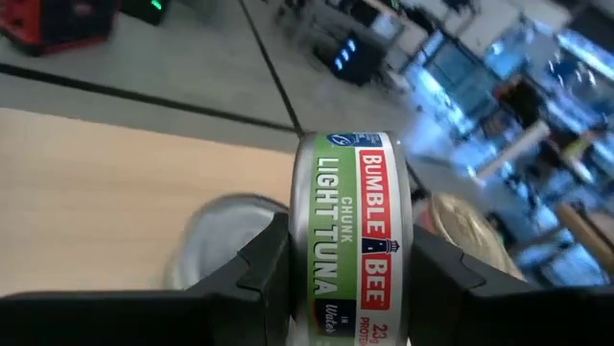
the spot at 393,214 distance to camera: 0.081 m
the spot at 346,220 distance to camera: 0.080 m
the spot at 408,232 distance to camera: 0.081 m
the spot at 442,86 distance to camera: 4.219 m
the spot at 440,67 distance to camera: 4.277 m
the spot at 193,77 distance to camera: 2.067 m
